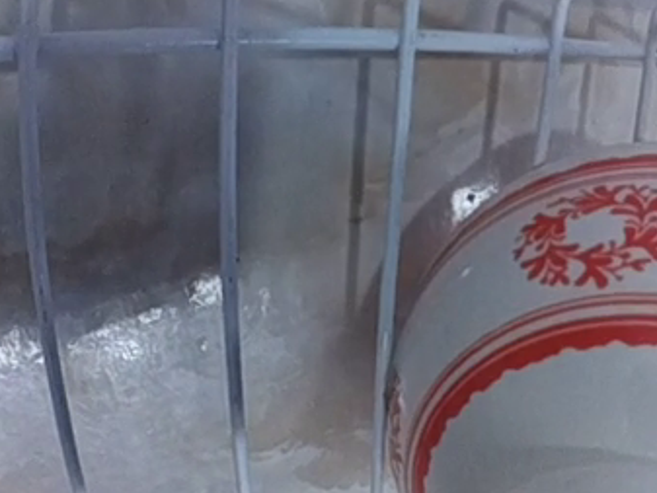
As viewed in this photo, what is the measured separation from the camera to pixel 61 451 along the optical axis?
13.5 cm

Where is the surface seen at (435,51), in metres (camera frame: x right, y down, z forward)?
(0.021, -0.040, 0.136)

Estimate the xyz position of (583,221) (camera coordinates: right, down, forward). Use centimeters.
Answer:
(3.9, -0.4, 10.0)

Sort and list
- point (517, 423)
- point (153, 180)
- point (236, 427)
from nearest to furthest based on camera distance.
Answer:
point (517, 423)
point (153, 180)
point (236, 427)

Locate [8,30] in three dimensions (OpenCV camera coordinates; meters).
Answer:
(-0.055, -0.036, 0.105)

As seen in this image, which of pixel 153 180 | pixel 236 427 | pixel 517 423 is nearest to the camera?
pixel 517 423

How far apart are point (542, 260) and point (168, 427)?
0.289ft

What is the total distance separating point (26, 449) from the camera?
132 mm

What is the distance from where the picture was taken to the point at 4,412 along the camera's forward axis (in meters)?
0.127

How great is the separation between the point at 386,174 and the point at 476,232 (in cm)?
3.3

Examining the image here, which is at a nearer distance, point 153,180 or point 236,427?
point 153,180

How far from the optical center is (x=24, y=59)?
108mm

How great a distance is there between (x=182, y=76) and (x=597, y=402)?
0.087 meters

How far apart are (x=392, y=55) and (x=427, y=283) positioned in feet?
0.152

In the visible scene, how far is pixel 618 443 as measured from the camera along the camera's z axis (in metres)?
0.082

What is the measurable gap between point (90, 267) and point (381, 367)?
0.070 meters

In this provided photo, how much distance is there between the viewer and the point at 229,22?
119 mm

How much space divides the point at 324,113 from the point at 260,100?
13mm

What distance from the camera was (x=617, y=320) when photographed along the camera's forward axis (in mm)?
87

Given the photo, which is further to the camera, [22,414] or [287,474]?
[287,474]

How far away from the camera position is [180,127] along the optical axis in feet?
0.403

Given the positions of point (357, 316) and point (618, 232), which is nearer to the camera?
point (618, 232)

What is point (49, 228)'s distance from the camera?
12.0 cm
